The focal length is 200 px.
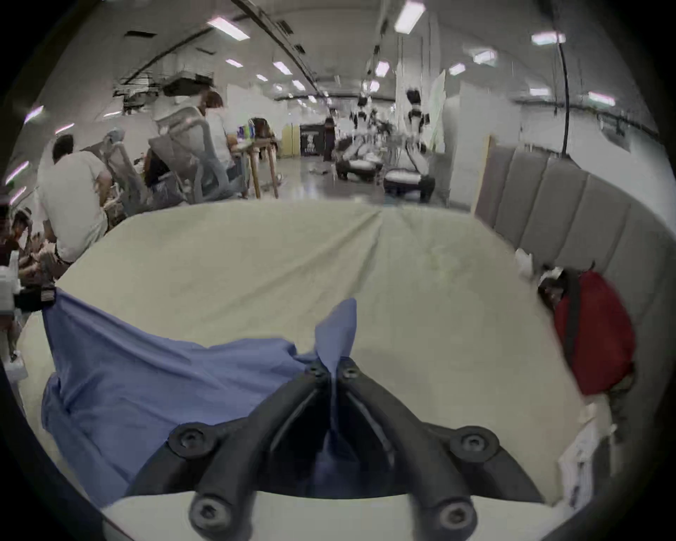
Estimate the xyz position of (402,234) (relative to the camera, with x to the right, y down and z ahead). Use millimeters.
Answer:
(183, -104, 543)

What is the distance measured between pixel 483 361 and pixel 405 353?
129mm

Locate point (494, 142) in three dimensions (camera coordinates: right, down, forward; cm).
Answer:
(63.4, -52.1, 53.6)

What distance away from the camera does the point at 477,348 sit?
249mm

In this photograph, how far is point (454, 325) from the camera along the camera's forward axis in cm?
28.7

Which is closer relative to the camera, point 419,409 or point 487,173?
point 419,409

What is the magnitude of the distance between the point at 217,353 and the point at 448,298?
0.380m

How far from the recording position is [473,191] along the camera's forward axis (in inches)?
90.36

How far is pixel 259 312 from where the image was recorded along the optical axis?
0.299 meters

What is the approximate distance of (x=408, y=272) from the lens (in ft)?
1.308

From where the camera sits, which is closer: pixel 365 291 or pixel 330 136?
pixel 365 291

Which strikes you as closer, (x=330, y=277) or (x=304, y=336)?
(x=304, y=336)

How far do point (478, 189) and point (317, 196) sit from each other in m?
2.250

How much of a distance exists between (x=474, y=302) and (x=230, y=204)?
0.906 m

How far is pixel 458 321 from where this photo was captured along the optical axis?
0.967 feet

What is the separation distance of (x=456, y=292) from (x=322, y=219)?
42.9 centimetres

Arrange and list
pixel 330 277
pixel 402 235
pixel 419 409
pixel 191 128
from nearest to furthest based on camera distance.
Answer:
1. pixel 419 409
2. pixel 330 277
3. pixel 402 235
4. pixel 191 128

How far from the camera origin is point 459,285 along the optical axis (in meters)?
0.369

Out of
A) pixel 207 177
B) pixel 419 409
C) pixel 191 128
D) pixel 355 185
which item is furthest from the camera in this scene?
pixel 355 185

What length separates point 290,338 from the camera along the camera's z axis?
0.266m

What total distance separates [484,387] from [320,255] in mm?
390

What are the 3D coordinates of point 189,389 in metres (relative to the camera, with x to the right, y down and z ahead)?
(-0.162, 0.129, 0.154)

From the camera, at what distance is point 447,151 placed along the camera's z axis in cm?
235.9
